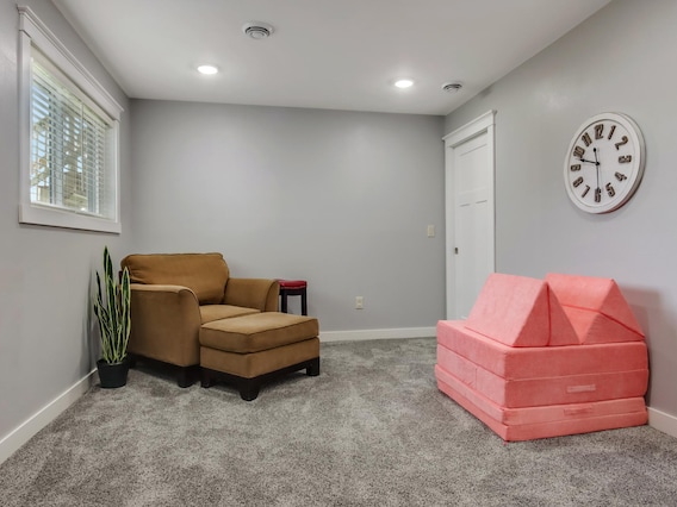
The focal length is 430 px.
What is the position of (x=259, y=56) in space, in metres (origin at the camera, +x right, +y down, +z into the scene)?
(-0.54, -1.33, 2.89)

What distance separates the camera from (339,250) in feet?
13.3

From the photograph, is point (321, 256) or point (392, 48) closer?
point (392, 48)

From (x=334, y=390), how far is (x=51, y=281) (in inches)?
65.1

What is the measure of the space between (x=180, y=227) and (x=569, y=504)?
11.1ft

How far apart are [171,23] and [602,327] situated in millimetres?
2823

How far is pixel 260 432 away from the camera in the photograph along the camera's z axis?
201 centimetres

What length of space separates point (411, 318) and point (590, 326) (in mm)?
2236

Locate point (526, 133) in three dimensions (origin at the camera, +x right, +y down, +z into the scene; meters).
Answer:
(1.32, -0.84, 2.98)

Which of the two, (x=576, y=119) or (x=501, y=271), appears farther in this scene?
(x=501, y=271)

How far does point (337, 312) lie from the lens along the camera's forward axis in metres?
4.05

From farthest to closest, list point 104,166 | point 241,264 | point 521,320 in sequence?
point 241,264, point 104,166, point 521,320

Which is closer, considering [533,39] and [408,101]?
[533,39]

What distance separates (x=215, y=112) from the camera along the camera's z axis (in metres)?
3.84

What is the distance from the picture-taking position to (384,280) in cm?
414

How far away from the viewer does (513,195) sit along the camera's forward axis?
3138 millimetres

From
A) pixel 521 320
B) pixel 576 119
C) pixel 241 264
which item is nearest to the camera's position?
pixel 521 320

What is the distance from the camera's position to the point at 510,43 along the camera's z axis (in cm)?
272

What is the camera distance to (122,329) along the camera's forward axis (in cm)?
265

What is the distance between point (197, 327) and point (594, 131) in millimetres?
2601

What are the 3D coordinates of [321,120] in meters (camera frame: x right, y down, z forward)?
(-0.16, -1.25, 4.02)

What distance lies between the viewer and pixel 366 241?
13.5 ft

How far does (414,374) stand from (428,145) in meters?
2.32
